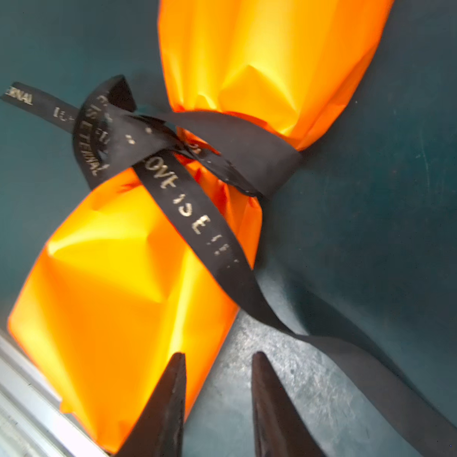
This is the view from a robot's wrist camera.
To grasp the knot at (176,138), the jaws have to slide left.
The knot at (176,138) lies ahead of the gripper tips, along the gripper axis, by three inches.
